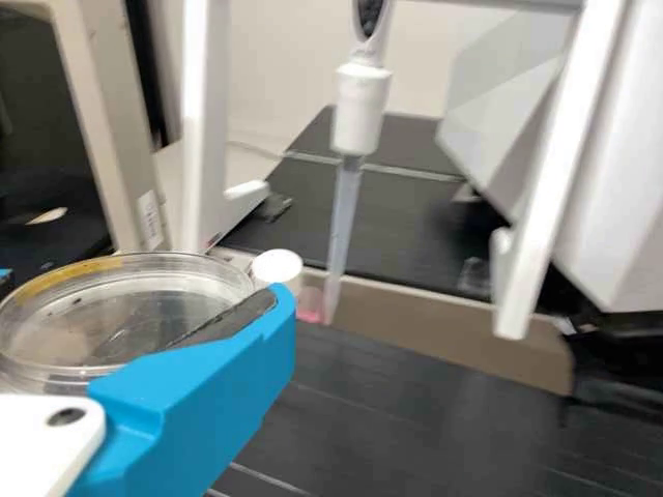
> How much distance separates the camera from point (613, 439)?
29.5 centimetres
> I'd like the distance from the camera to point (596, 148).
28.8 centimetres
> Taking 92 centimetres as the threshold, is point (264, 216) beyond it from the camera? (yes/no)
No
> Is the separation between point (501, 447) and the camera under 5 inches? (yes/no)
No
